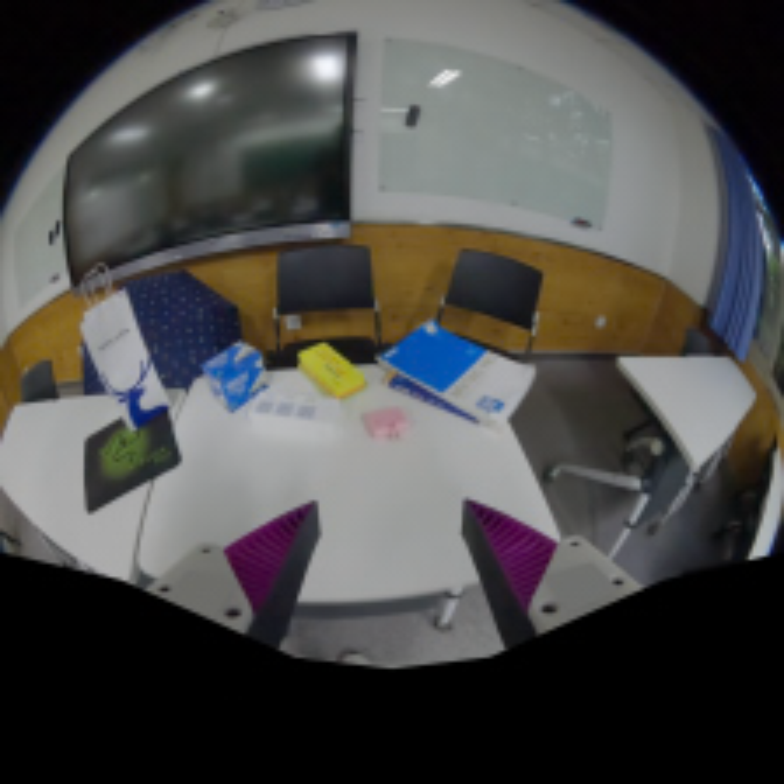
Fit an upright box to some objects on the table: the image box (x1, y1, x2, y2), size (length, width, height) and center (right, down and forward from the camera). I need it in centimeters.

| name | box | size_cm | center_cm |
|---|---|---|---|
| pink sticky note pad | [364, 406, 410, 438] | [7.6, 4.8, 2.2] | [-0.9, 6.0, 56.5] |

